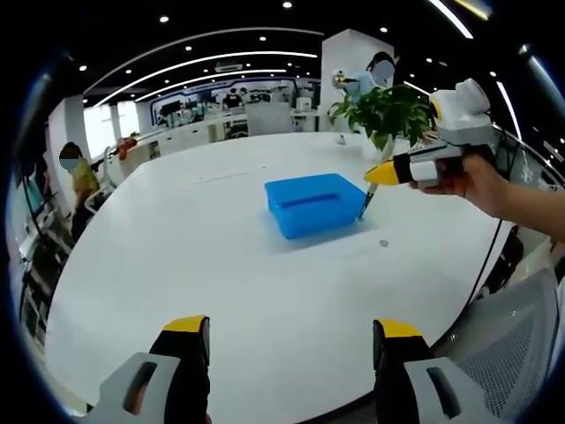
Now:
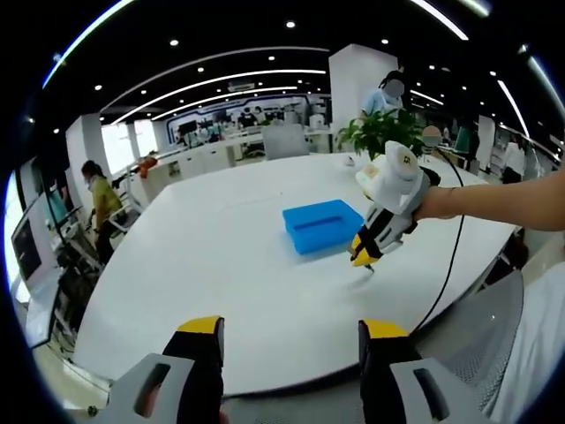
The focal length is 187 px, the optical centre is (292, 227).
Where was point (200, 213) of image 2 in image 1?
[171, 190]
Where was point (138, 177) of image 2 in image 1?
[116, 158]
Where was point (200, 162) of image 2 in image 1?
[180, 141]
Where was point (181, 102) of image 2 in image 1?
[166, 82]
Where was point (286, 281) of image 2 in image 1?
[270, 274]
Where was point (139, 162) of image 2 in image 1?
[119, 143]
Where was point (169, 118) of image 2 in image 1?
[153, 99]
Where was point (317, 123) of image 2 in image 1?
[304, 105]
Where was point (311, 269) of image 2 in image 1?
[302, 258]
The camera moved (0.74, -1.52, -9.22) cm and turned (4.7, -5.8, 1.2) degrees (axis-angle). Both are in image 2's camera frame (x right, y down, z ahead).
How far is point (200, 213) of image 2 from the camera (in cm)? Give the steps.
In image 1: (171, 190)
Lens distortion: too large to triangulate
Depth ≈ 61.2 cm
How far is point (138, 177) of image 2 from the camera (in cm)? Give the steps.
In image 1: (116, 158)
Lens distortion: too large to triangulate
Depth ≈ 201.5 cm
